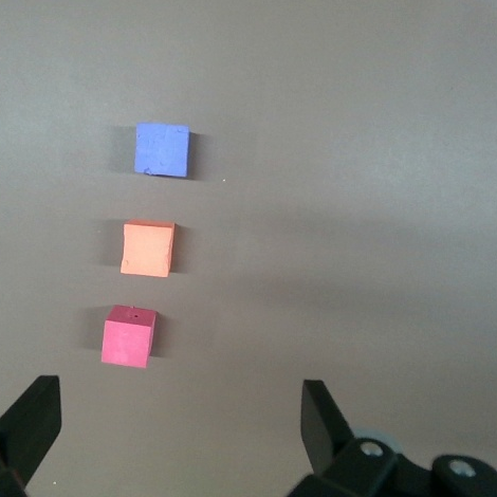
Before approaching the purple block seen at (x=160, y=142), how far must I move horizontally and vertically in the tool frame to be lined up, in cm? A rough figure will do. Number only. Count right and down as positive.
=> (-5, -16)
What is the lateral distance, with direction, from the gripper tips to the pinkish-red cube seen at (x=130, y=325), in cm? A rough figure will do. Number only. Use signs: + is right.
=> -9
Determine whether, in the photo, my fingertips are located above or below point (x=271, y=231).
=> below
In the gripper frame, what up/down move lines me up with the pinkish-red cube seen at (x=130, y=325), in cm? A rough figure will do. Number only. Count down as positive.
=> 7
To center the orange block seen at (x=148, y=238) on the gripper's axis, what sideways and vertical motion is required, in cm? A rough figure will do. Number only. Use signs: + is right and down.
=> (-6, -4)
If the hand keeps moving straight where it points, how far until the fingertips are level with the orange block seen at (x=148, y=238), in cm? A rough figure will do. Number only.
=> 34
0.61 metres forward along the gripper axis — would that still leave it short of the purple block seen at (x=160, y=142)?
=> no
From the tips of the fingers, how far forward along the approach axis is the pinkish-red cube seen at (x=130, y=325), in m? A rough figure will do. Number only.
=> 0.36
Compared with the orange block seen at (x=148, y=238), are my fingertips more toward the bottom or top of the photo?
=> bottom
